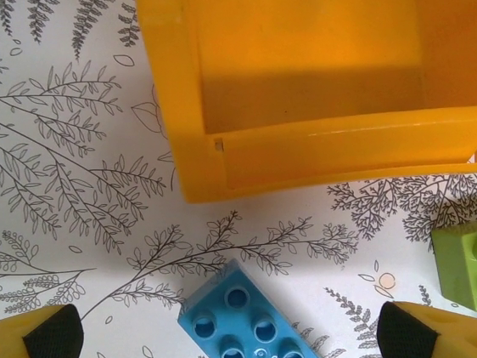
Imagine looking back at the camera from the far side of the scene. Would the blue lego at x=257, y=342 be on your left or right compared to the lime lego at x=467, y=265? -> Right.
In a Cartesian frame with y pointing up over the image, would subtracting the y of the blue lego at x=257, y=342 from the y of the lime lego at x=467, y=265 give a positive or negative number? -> Positive.
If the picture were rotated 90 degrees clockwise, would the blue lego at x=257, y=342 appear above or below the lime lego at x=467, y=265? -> Above.
